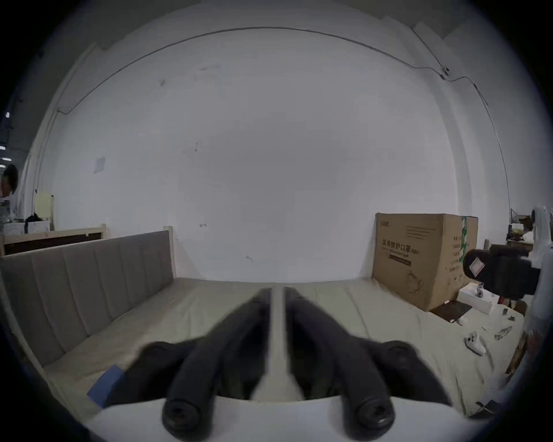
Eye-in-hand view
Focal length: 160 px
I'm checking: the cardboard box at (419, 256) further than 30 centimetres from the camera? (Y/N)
Y

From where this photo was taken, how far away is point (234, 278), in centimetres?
107.0 centimetres.

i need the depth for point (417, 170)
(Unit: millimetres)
Its depth is about 1070 millimetres.

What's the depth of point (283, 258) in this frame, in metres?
Its depth is about 1.077 metres.

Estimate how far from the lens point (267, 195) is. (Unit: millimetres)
Looks like 1060 millimetres.

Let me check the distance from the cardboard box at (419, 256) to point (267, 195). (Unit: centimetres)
Best guess: 98.1 centimetres.

